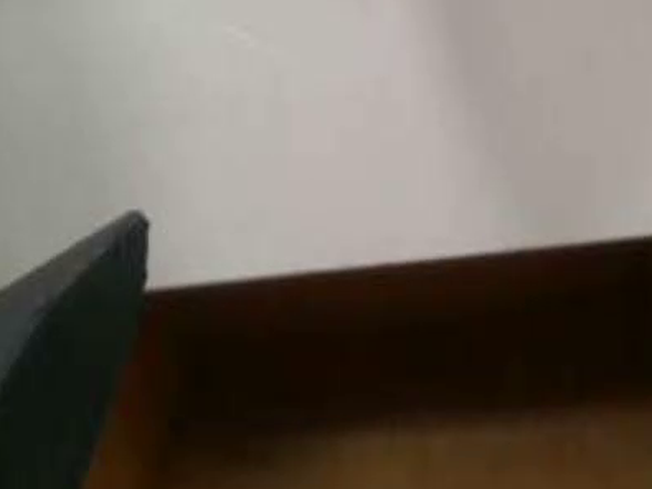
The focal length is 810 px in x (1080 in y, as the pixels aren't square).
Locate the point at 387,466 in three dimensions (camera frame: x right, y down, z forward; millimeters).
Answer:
(42, 112, 547)

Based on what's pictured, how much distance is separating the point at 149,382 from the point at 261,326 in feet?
0.403

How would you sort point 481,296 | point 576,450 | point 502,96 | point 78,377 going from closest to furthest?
point 78,377
point 502,96
point 576,450
point 481,296

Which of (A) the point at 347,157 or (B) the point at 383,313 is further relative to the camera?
(B) the point at 383,313

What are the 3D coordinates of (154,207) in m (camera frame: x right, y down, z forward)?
(-0.060, -0.010, 0.292)

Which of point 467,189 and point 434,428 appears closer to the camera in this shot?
point 467,189

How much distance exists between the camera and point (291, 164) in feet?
0.922

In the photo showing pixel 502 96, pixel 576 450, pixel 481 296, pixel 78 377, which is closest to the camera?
pixel 78 377

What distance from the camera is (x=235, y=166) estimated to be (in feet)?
0.928

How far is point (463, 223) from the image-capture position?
0.934ft

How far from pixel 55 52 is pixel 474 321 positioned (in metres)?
0.430

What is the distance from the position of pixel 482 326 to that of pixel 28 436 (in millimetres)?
562

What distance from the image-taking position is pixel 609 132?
0.267 m

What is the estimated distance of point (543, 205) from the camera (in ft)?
0.917

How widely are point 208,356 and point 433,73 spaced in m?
0.419

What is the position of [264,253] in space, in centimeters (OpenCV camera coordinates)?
(-2.1, 0.2, 29.6)

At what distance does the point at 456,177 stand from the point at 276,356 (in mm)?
384

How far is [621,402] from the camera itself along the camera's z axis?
0.552m

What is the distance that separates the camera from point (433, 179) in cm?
27.9

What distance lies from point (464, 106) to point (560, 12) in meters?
0.039

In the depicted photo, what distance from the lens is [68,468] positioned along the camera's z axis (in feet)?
0.341

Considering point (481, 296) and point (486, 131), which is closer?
point (486, 131)

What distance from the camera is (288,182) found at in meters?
0.284
